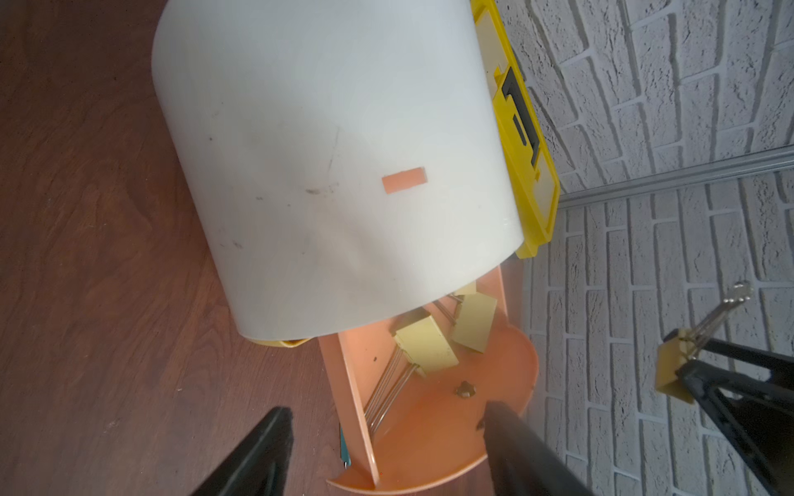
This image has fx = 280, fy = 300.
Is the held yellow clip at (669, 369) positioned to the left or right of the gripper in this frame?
The answer is right.
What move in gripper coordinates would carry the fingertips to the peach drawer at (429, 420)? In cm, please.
You'd move 2.7cm right, 10.0cm down and 6.3cm forward.
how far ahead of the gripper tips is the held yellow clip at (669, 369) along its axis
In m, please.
Around 0.090m to go.
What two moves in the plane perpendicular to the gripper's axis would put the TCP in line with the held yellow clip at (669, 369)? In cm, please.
Go 21.4cm right and 8.3cm down.
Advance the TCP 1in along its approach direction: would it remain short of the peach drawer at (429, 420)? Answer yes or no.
yes
